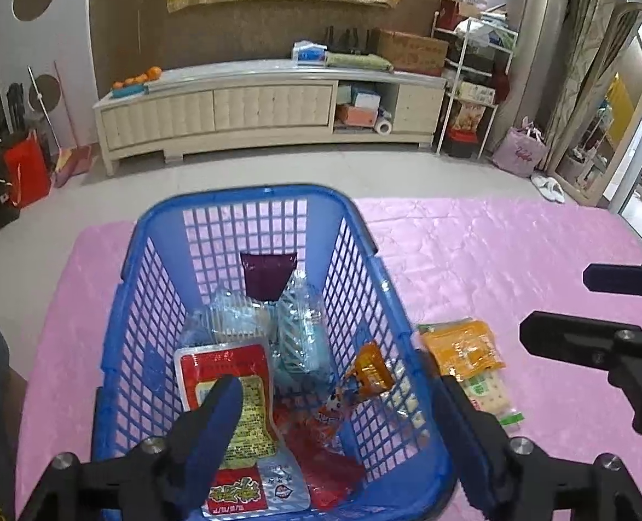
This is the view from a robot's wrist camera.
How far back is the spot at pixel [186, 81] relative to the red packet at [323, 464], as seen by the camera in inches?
39.0
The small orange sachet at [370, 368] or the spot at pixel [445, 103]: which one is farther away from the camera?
spot at pixel [445, 103]
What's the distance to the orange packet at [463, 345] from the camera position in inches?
12.0
